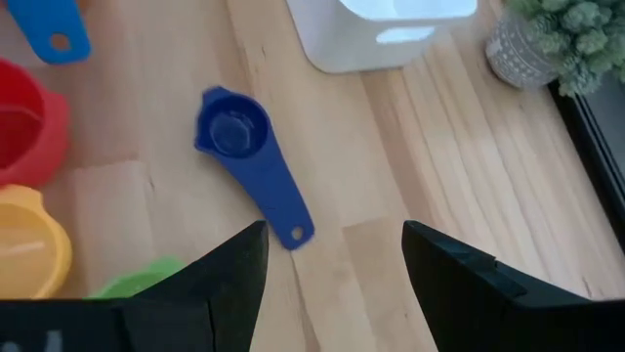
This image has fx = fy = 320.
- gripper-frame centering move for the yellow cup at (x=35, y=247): 181 mm left, 53 mm down
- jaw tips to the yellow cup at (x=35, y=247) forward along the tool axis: 70 mm
